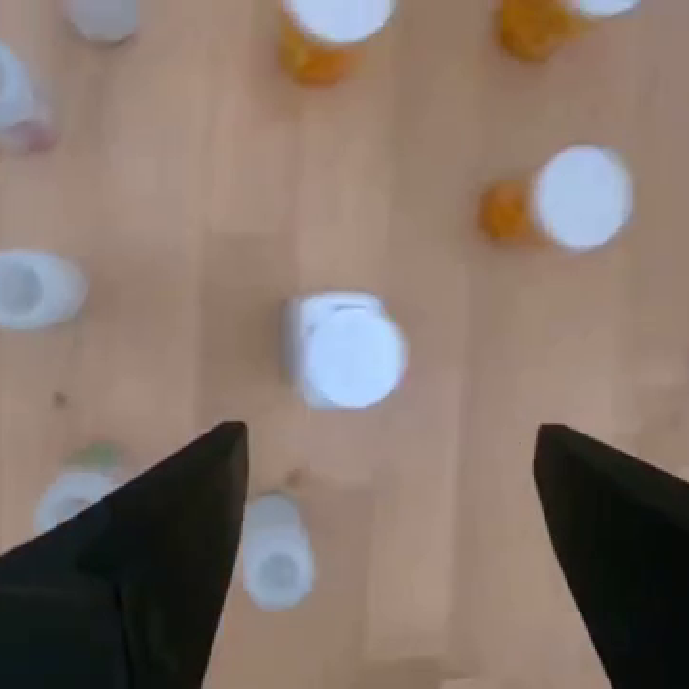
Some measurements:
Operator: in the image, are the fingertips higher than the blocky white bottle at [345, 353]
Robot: No.
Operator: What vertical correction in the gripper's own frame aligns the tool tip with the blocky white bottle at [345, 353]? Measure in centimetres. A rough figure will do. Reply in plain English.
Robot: Move the gripper 3 cm down.
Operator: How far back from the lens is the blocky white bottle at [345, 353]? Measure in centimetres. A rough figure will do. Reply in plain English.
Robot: About 24 cm from the camera.
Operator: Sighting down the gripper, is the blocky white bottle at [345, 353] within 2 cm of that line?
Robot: no
